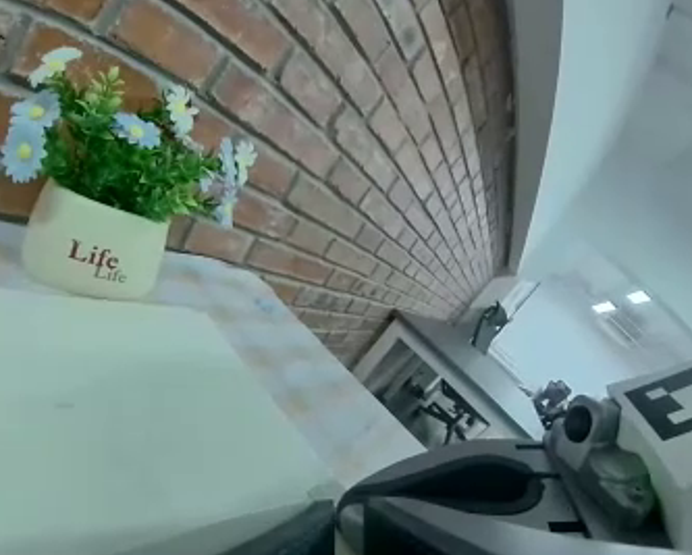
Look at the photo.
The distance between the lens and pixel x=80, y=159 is 18 centimetres.
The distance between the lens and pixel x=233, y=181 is 24 centimetres.
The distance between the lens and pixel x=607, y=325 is 300 centimetres.
